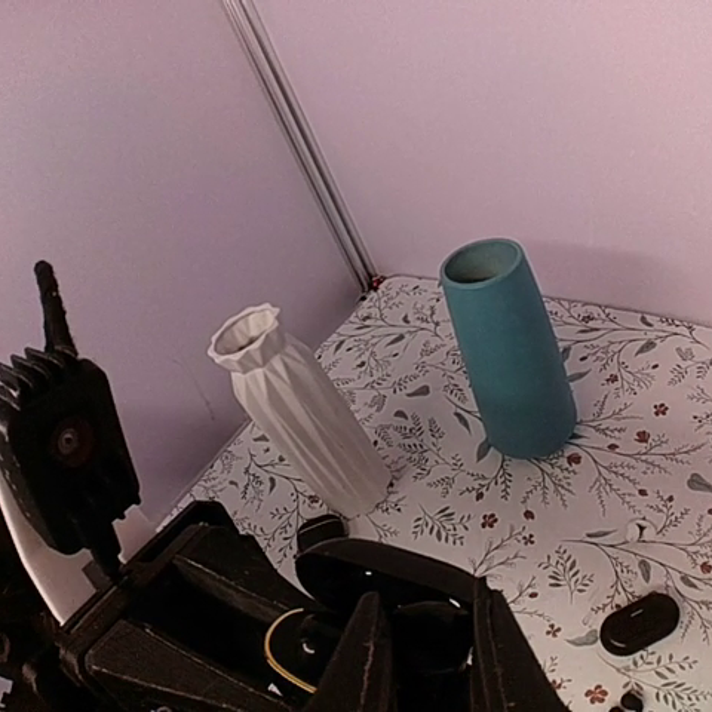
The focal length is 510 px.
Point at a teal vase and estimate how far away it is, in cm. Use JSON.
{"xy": [506, 349], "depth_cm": 41.5}
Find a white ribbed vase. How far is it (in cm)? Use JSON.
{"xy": [298, 417], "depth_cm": 42.1}
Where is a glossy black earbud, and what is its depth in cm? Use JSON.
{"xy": [438, 653], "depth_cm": 8.1}
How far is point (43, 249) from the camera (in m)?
0.482
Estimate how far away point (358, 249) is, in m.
0.856
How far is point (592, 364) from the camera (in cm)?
56.8
